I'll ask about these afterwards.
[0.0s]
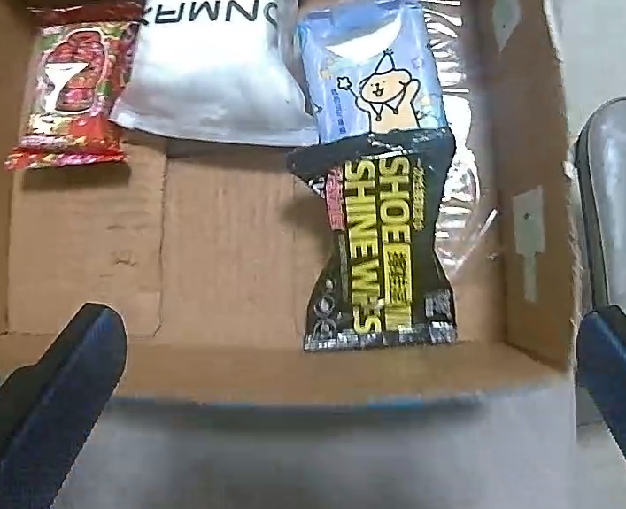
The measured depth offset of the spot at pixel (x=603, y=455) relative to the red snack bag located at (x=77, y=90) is 63cm.
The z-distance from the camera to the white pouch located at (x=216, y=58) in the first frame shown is 27cm.
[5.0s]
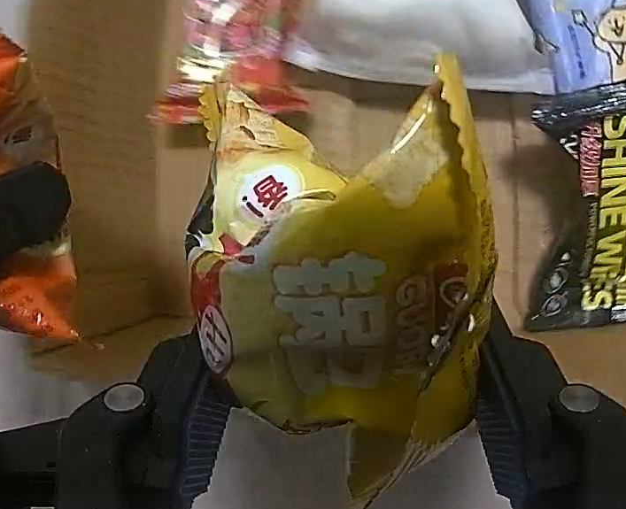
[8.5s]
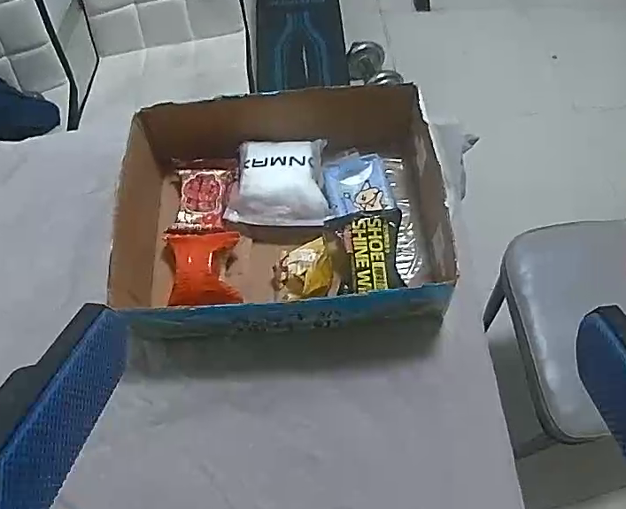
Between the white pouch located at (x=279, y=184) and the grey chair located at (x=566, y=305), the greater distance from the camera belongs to the grey chair.
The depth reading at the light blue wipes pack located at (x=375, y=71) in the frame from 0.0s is 29cm.
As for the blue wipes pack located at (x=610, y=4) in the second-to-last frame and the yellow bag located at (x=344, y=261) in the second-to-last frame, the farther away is the blue wipes pack.
